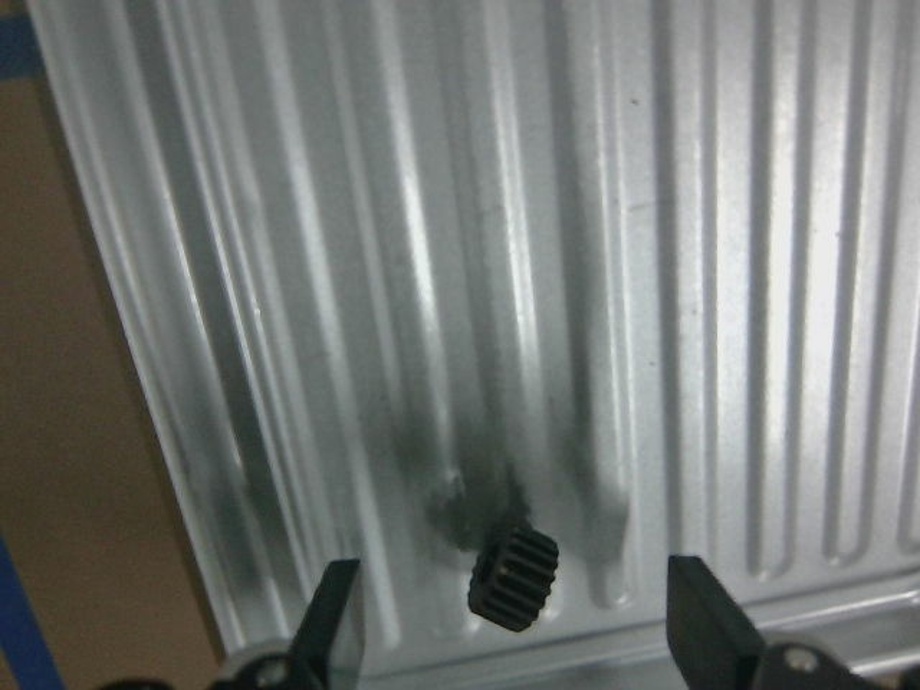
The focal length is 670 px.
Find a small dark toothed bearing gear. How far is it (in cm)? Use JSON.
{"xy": [515, 568], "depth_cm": 15.0}
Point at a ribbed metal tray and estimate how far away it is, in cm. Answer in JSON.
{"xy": [452, 259], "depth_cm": 13.5}
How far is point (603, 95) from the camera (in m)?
0.128
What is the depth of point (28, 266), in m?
0.127
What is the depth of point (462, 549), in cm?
15.9
